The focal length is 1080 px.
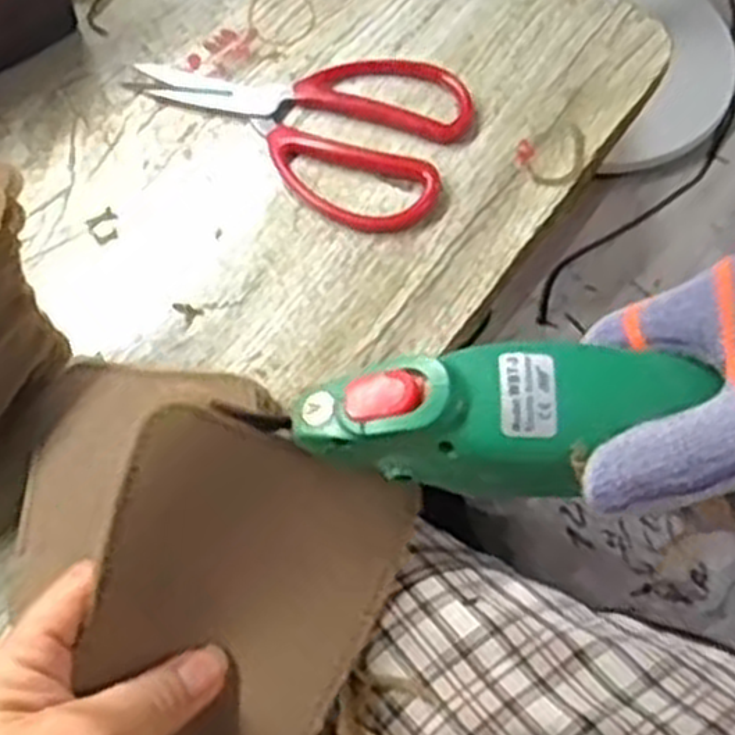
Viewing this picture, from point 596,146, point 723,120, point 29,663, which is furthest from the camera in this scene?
point 723,120

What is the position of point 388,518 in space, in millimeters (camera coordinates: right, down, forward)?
(7, 47, 341)

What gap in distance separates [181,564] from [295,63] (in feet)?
1.185

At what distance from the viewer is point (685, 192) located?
1.222 meters

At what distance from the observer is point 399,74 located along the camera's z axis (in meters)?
0.599

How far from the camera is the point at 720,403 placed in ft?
0.976

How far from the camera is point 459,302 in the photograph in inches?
21.10

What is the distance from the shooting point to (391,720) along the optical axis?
0.500 meters

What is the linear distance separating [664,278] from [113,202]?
0.745 meters

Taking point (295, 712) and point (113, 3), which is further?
point (113, 3)

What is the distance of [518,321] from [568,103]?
0.583m

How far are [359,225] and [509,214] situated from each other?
7.8 cm

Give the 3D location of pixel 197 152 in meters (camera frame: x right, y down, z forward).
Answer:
(-0.092, -0.117, 0.584)

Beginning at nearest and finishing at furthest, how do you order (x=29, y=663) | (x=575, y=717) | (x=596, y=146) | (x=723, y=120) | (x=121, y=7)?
(x=29, y=663) < (x=575, y=717) < (x=596, y=146) < (x=121, y=7) < (x=723, y=120)

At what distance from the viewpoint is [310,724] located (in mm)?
350

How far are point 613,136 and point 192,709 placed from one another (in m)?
0.376

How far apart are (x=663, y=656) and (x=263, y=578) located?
0.804ft

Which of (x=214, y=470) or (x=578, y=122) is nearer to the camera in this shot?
(x=214, y=470)

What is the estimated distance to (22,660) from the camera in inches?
12.75

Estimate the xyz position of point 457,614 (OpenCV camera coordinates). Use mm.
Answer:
(42, 114, 510)

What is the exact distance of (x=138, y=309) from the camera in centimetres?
54.1

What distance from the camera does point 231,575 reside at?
1.131 feet

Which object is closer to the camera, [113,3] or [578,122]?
[578,122]
